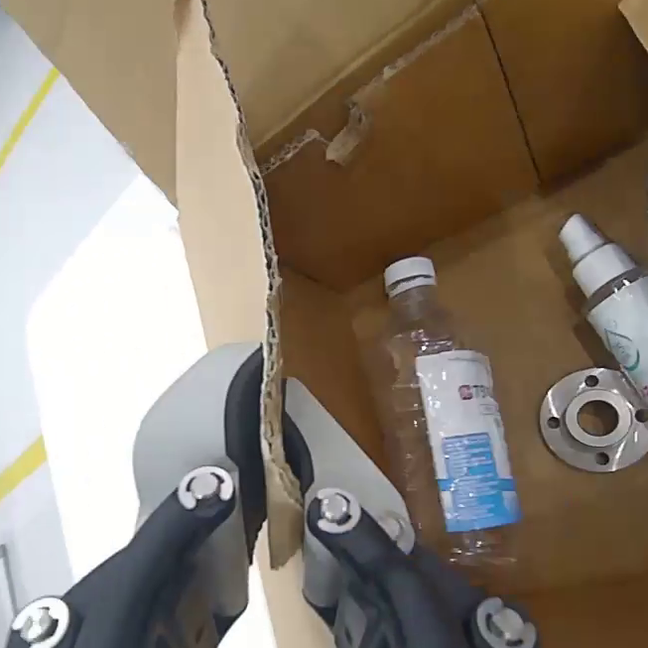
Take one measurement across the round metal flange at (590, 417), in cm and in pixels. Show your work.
Real size ≈ 5.7 cm
Edge pixels: (563, 377), (624, 468)
Size in the image = √((624 − 563)² + (468 − 377)²) = 110 px
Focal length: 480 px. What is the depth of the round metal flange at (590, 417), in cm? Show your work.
Distance from the camera = focal length × real size ÷ size in the image = 480 × 5.7 ÷ 110 = 24.9 cm
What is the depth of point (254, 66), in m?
0.198
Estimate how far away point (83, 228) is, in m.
1.706
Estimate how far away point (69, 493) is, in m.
0.559
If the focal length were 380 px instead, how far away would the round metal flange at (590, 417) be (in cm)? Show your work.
Distance from the camera = focal length × real size ÷ size in the image = 380 × 5.7 ÷ 110 = 19.7 cm
